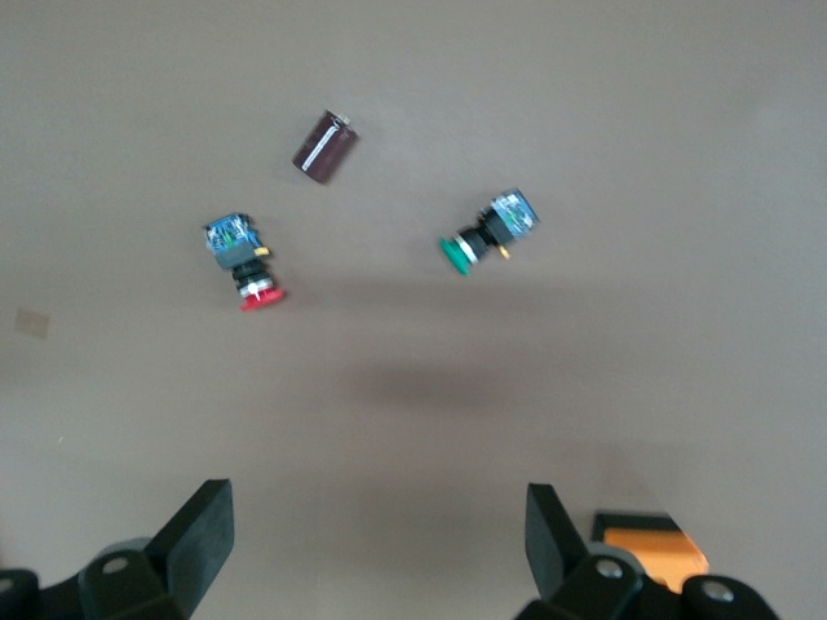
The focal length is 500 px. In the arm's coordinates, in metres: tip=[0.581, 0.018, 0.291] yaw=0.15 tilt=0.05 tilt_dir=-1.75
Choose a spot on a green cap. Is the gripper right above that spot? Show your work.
Green cap: pixel (452, 248)
Going straight down, the gripper lands at: (407, 324)
Gap right in the image ~ 0.039 m
Gap up in the image ~ 0.068 m
Image right, in the arm's axes = (cos(yaw), sin(yaw)) = (cos(0.15), sin(0.15)) = (0.989, 0.149)
Image up, in the arm's axes = (-sin(yaw), cos(yaw)) = (-0.149, 0.989)
Move = gap right * image right + gap up * image up = 0.039 * (0.989, 0.149) + 0.068 * (-0.149, 0.989) = (0.028, 0.073) m
New position = tip + move = (0.581, 0.018) + (0.028, 0.073) = (0.609, 0.091) m
Length of the move = sqrt(0.028**2 + 0.073**2) = 0.078 m
Lined up (within 0.02 m)? 0.078 >= 0.02, so no
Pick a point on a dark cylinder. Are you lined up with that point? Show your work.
Dark cylinder: pixel (331, 138)
Going straight down, the gripper lands at: (407, 324)
Gap right in the image ~ -0.058 m
Gap up in the image ~ 0.156 m
Image right, in the arm's axes = (cos(yaw), sin(yaw)) = (cos(0.15), sin(0.15)) = (0.989, 0.149)
Image up, in the arm's axes = (-sin(yaw), cos(yaw)) = (-0.149, 0.989)
Move = gap right * image right + gap up * image up = -0.058 * (0.989, 0.149) + 0.156 * (-0.149, 0.989) = (-0.081, 0.146) m
New position = tip + move = (0.581, 0.018) + (-0.081, 0.146) = (0.500, 0.164) m
Length of the move = sqrt((-0.081)**2 + 0.146**2) = 0.167 m
Lined up (within 0.02 m)? 0.167 >= 0.02, so no
